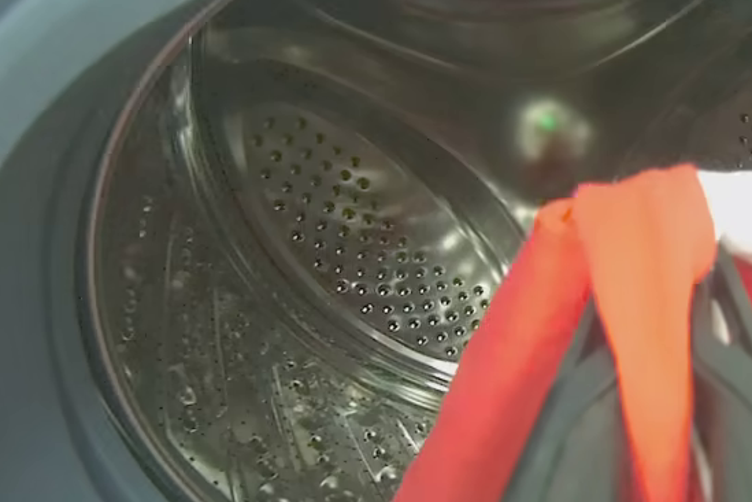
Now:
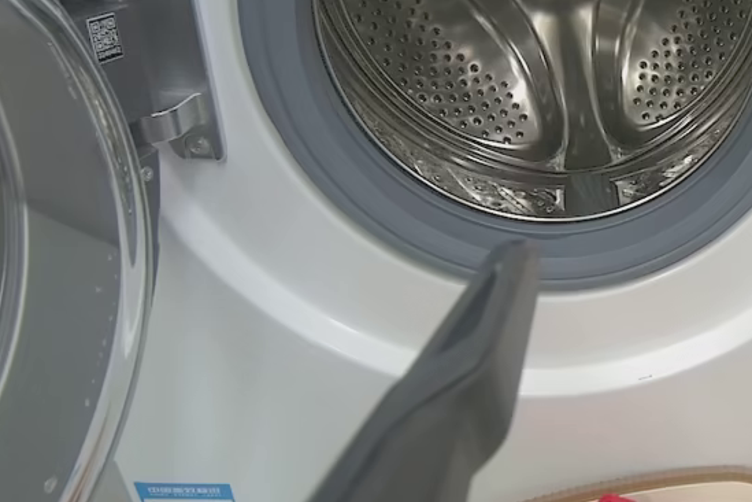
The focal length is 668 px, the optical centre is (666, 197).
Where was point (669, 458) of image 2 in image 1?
out of view
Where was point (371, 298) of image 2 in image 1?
out of view
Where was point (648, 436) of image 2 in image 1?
out of view
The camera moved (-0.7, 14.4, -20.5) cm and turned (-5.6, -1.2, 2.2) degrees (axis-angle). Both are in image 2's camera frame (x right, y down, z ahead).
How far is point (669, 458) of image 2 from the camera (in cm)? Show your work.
Same point in image 1: out of view, so can't triangulate
Estimated depth ≈ 54.0 cm
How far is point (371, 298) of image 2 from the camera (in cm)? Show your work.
Same point in image 1: out of view, so can't triangulate
Estimated depth ≈ 45.7 cm
